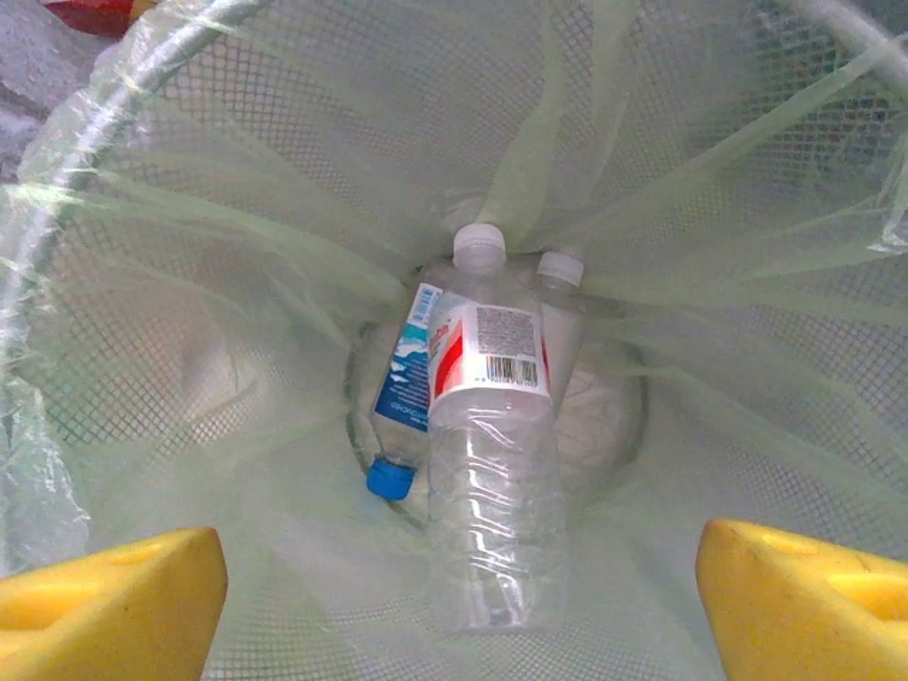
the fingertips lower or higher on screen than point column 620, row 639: higher
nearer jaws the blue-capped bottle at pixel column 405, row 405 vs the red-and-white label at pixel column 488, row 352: red-and-white label
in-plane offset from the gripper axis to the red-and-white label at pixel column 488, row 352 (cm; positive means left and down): [-1.6, 5.3]
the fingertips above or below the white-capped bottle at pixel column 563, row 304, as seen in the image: below
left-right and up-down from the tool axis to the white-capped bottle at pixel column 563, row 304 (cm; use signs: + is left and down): [-7.0, 6.0]
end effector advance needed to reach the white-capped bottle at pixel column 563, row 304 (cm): 26.7
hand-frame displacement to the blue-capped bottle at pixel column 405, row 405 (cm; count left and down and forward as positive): [3.2, 11.4, 23.0]
